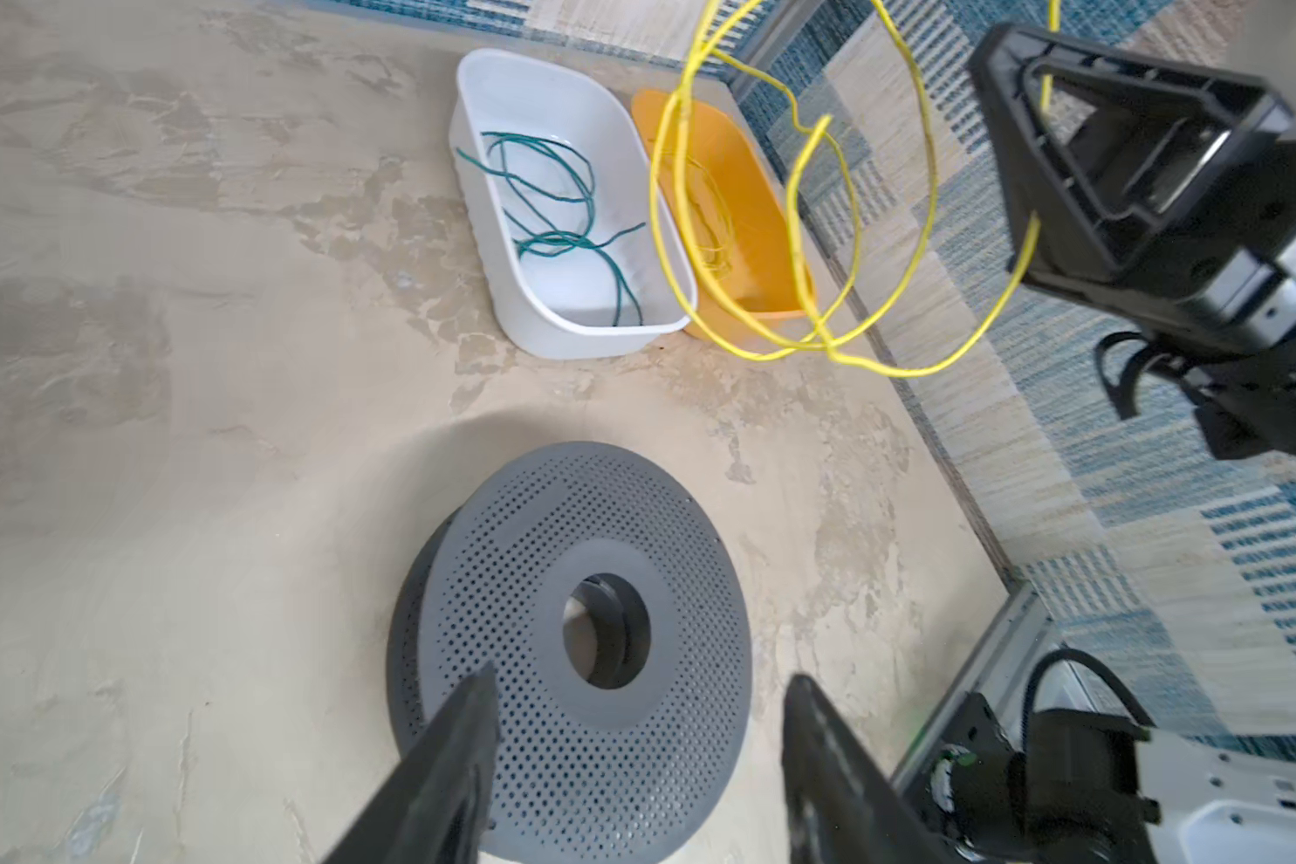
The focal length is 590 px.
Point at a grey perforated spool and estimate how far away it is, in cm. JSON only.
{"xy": [613, 771], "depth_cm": 28.6}
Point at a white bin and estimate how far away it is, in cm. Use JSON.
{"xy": [554, 331], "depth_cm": 39.9}
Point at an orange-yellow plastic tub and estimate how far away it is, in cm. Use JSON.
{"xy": [740, 250], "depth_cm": 64.9}
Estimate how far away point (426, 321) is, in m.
0.41
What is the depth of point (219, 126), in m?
0.39
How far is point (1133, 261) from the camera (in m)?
0.19
